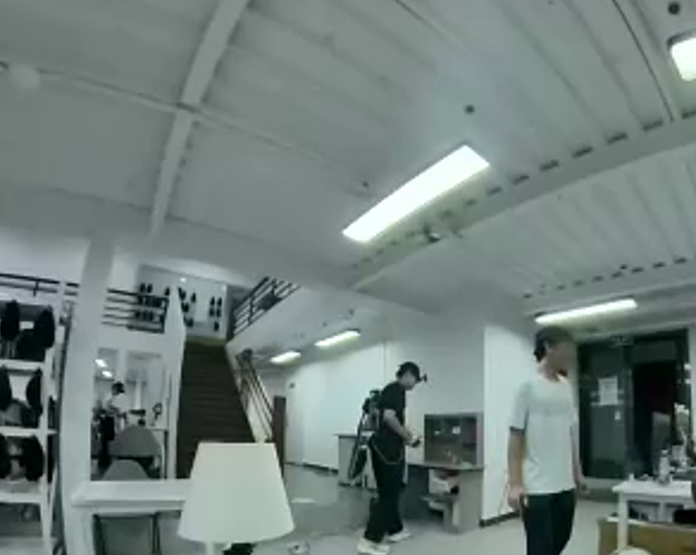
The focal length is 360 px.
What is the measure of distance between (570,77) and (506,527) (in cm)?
415.3

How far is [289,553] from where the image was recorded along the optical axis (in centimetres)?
263.4

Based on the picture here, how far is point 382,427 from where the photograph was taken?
295.1 cm

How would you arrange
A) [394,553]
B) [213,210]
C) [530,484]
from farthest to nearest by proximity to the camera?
[213,210], [394,553], [530,484]

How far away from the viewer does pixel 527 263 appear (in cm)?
371.9

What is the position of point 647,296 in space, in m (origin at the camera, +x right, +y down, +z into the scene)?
(3.764, -0.020, 3.682)

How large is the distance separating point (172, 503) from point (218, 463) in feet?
4.340

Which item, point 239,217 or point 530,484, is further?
point 239,217

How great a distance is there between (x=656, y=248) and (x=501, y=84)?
2.505 meters

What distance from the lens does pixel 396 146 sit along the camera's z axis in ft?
8.405

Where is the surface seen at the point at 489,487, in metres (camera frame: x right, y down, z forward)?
(1.493, 2.299, 3.305)

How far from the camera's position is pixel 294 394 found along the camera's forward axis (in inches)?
234.23

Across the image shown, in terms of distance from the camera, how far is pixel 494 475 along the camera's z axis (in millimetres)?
3389

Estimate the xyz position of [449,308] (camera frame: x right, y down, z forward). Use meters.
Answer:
(1.272, 0.362, 4.558)

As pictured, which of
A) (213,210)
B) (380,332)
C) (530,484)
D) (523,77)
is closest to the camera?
(530,484)

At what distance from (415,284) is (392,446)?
2234 millimetres

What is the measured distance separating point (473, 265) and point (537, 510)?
305.5 centimetres

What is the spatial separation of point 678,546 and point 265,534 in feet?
7.436

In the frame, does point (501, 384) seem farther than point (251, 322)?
No

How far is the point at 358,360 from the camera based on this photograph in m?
5.463

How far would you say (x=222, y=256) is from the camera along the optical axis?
12.340 ft

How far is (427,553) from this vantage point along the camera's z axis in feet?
8.167

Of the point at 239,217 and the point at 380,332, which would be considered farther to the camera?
the point at 380,332
